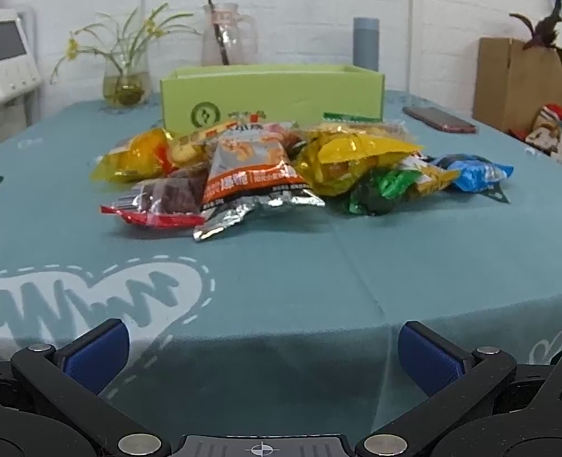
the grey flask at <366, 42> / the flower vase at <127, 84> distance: 20 in
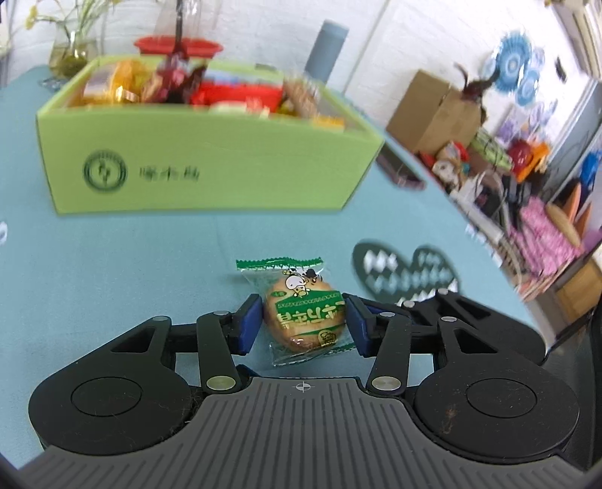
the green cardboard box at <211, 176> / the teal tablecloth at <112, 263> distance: 4 in
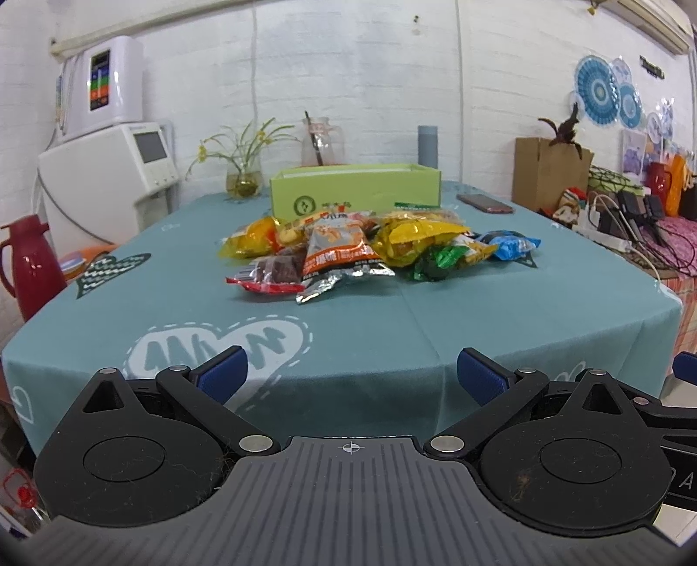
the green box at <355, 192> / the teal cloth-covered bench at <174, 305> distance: 13 in
